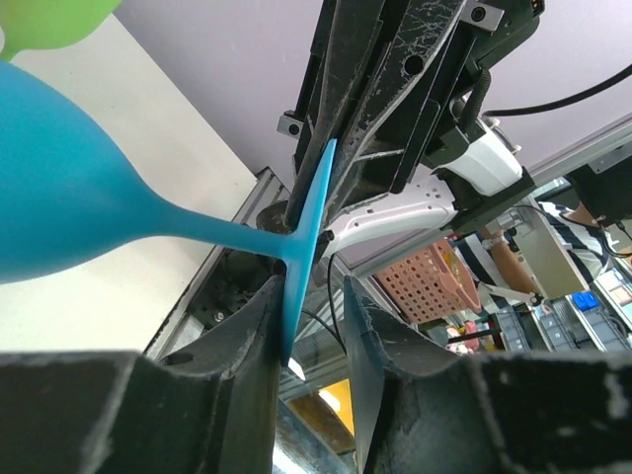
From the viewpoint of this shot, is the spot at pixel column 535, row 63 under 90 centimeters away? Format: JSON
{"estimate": true}
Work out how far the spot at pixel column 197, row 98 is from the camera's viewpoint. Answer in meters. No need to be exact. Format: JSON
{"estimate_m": 0.71}
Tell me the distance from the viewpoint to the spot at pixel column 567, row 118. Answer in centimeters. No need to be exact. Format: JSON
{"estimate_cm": 66}
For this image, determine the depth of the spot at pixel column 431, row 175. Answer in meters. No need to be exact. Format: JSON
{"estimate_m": 0.54}
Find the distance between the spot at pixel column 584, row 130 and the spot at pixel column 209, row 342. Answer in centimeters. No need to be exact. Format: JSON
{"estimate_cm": 80}
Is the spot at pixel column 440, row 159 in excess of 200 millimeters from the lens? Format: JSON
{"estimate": true}
